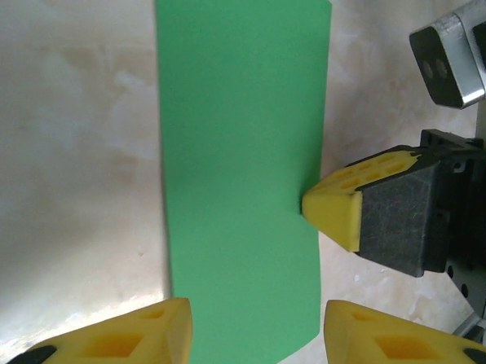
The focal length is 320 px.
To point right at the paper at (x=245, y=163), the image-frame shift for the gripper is up.
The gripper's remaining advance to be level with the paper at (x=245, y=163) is 3.1 inches.
